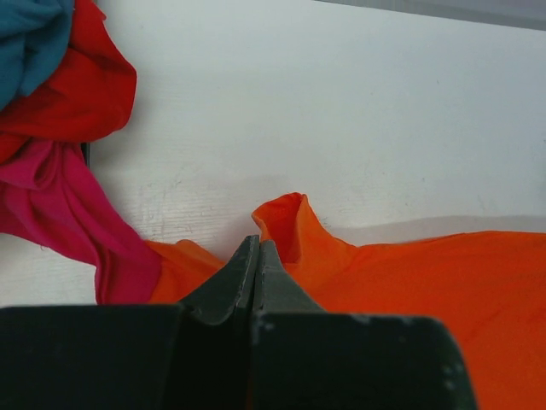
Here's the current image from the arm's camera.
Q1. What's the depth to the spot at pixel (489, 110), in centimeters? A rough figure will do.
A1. about 43 centimeters

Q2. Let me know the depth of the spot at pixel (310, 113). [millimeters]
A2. about 362 millimeters

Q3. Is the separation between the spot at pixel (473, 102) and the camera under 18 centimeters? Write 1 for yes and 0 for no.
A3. 0

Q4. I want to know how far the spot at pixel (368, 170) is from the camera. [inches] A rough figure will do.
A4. about 15 inches

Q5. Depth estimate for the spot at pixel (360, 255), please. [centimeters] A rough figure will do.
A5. about 35 centimeters

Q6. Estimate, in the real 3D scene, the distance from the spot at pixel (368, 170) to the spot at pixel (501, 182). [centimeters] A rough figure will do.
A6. about 19 centimeters

